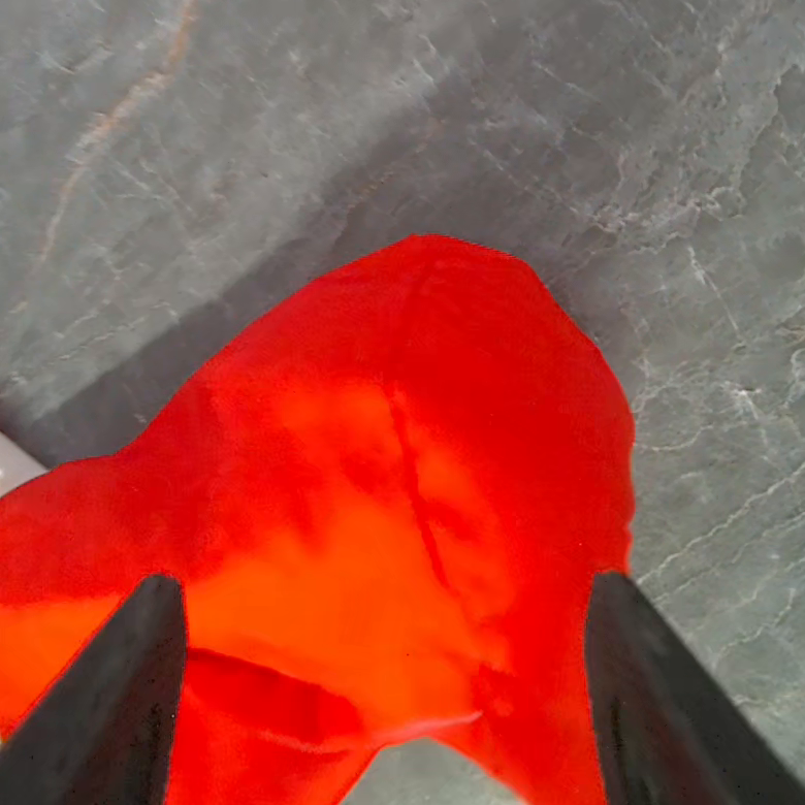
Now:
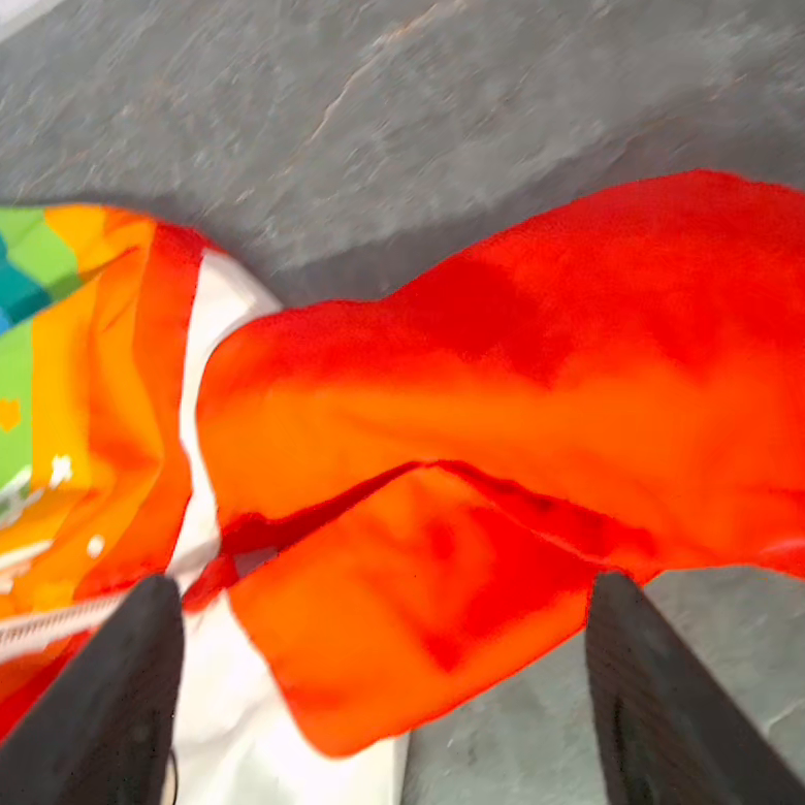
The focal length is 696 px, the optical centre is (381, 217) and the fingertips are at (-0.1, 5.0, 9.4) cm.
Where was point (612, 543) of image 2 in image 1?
[324, 728]
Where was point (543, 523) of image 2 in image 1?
[265, 715]
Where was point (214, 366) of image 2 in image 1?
out of view
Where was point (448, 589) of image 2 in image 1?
[208, 792]
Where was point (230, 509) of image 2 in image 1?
[10, 719]
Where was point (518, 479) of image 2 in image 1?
[246, 657]
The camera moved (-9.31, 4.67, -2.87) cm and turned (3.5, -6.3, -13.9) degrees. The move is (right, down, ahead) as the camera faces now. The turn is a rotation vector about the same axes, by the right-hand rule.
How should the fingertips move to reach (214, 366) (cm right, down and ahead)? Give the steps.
In image 1: out of view, so can't triangulate
Depth by eye ~ 32.6 cm
Right of the camera ~ -7.9 cm
Down from the camera ~ 6.6 cm
From the fingertips = (right, down, depth) - fingertips = (-7.9, 6.6, 32.6) - (-0.1, 5.0, 9.4) = (-7.8, 1.6, 23.2) cm
Between the fingers? no
